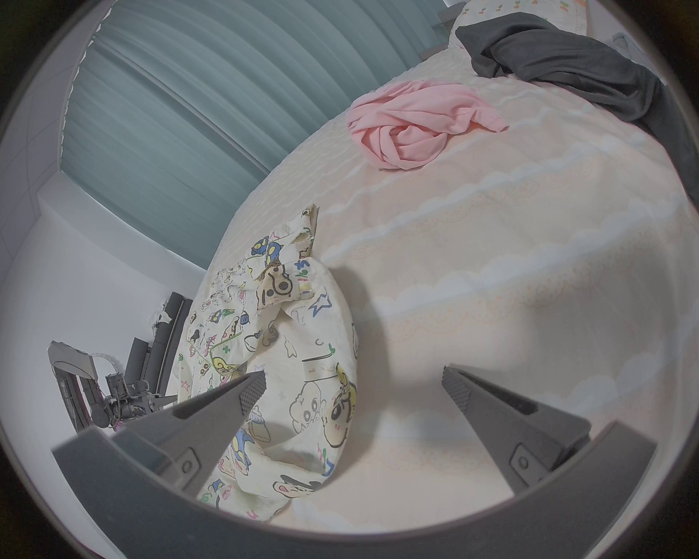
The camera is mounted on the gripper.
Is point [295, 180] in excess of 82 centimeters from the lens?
No
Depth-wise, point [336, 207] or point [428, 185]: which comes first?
Point [428, 185]
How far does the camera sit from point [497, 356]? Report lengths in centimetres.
~8 centimeters
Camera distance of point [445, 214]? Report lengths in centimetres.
~13 centimeters
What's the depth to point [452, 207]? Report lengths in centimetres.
~13 centimeters
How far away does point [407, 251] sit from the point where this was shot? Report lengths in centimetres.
~14 centimeters
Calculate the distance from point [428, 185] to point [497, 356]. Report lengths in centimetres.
~15 centimeters
